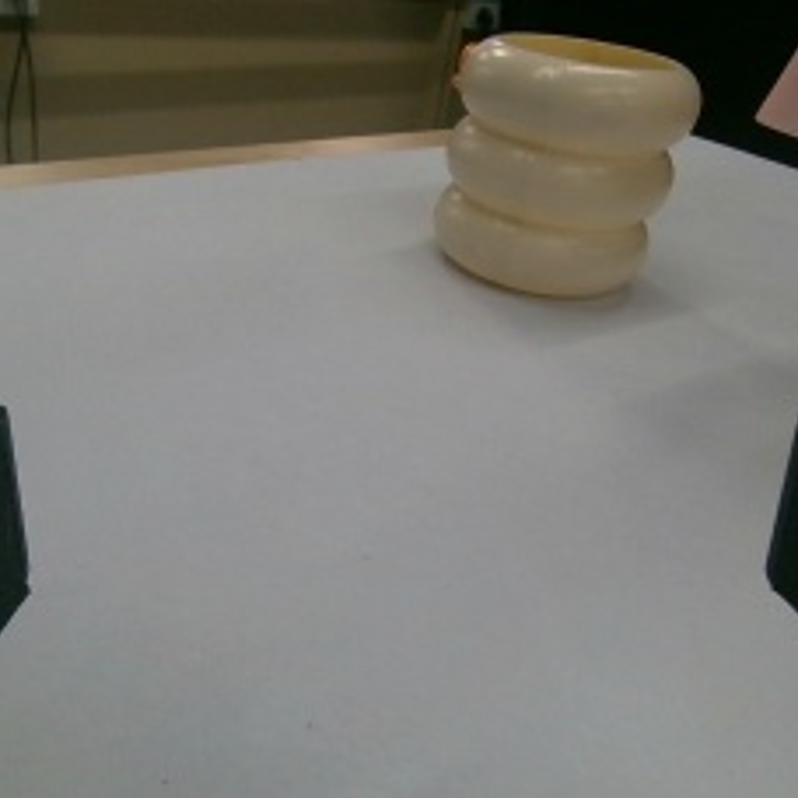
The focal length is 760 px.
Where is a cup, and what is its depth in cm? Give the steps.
Position in the image: (568, 166)
Endpoints: (445, 149), (670, 183)
Apparent span = sqrt((670 - 445)**2 + (183 - 149)**2) = 228 px
Physical span ~ 10.0 cm
Distance from the camera = focal length * physical span / apparent span = 760 * 10.0 / 228 = 33.3 cm
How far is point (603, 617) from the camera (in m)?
0.198
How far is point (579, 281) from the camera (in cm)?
34.2
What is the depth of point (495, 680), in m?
0.179
